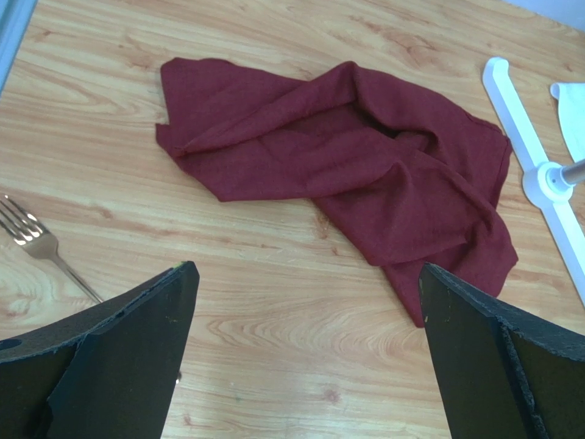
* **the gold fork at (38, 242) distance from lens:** 34.9 centimetres
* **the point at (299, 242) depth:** 40.9 centimetres
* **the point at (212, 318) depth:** 36.8 centimetres
